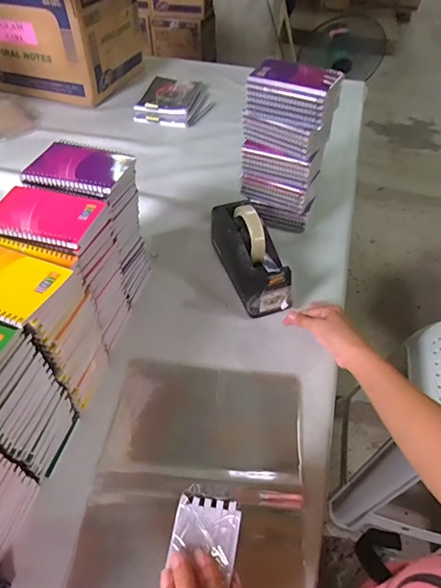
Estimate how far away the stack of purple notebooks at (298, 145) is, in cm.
71.3
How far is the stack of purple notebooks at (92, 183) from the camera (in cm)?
62.4
